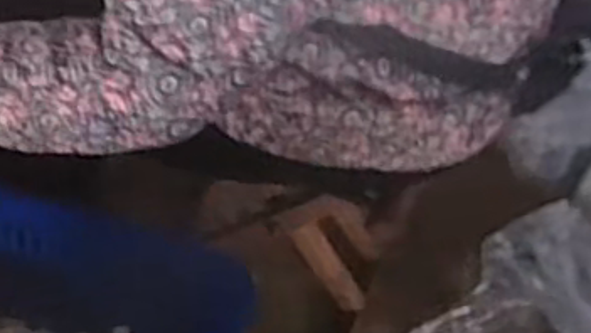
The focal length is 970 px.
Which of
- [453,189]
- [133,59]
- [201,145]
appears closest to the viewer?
[133,59]

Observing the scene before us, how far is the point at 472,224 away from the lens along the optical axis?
52.36 inches

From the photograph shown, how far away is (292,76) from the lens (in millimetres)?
860

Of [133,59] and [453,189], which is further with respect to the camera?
[453,189]

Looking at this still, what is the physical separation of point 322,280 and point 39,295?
0.356 m

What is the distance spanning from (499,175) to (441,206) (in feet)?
0.327

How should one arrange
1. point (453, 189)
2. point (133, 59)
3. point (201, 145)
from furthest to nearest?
1. point (453, 189)
2. point (201, 145)
3. point (133, 59)

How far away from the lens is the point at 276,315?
1220 mm

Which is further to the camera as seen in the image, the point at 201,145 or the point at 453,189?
the point at 453,189

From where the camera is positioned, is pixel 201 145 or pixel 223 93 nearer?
pixel 223 93

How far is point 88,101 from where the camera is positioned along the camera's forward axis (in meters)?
0.772

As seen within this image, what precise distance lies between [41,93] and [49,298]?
0.346 metres

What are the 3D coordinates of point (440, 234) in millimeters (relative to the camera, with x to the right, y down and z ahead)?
(196, 94, 1364)

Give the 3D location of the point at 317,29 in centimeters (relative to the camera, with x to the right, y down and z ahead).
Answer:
(1.7, -11.6, 83.5)

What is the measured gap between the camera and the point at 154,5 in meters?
0.732

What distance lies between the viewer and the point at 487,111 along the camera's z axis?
94.4 centimetres

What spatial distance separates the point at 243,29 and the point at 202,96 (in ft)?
0.212

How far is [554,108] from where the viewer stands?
122.0cm

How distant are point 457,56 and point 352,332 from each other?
461 mm

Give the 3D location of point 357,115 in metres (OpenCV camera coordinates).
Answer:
(0.053, -0.045, 0.869)

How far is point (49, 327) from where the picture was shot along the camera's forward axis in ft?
3.468

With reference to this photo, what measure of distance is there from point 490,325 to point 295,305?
0.767 ft

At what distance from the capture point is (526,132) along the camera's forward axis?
120.1 cm
